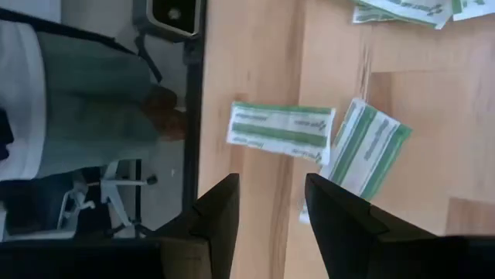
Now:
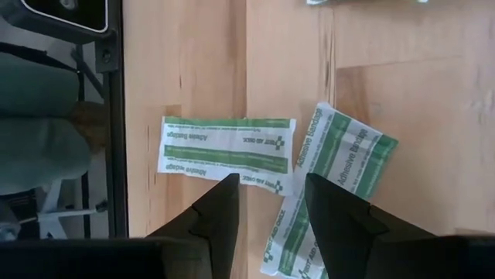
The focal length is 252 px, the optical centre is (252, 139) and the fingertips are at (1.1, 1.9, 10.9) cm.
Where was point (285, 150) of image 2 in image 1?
[325, 131]
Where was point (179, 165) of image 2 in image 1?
[243, 138]
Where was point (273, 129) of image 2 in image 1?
[318, 115]
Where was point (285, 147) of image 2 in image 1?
[326, 129]
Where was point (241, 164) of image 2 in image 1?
[291, 140]
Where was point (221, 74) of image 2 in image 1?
[281, 72]
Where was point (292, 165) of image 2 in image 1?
[330, 143]
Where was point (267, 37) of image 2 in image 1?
[320, 45]
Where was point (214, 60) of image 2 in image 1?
[277, 60]
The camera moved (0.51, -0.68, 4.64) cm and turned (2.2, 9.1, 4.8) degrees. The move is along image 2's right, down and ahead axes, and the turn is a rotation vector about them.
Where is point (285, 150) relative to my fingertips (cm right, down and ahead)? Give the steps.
In image 1: (325, 131)
Lens distortion: small, but the shift is too small to rely on once the turn is undone
Depth ≈ 11.4 cm
Right of the camera = (x − centre x) × depth ÷ focal length = (285 − 252) × 11.4 ÷ 252 = 1.5 cm
Down from the camera = (y − centre y) × depth ÷ focal length = (150 − 139) × 11.4 ÷ 252 = 0.5 cm
From the fingertips = (right, down, depth) − fingertips = (1.5, 0.5, 11.4) − (1.1, 1.9, 10.9) = (0.4, -1.4, 0.5) cm
Between the fingers? maybe
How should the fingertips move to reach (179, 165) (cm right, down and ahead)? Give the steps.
In image 1: (243, 138)
Lens distortion: small
Without the rotation = (243, 138) rotated by (-2.2, -9.1, -4.8) degrees = (203, 150)
Disparity in x = 203 − 179 = 24 px
Pixels from centre = 203 − 252 = -49 px
Depth = (focal length × move right − pixels from centre × move ahead) ÷ disparity = (252 × 0.51 − (-49) × 4.64) ÷ 24 = (128.52 − (-227.36)) ÷ 24 = 355.88 ÷ 24 = 14.8 cm
Right of the camera = (x − centre x) × depth ÷ focal length = (179 − 252) × 14.8 ÷ 252 = -4.3 cm
Down from the camera = (y − centre y) × depth ÷ focal length = (165 − 139) × 14.8 ÷ 252 = 1.5 cm
From the fingertips = (right, down, depth) − fingertips = (-4.3, 1.5, 14.8) − (1.1, 1.9, 10.9) = (-5.4, -0.4, 3.9) cm
Between the fingers? no
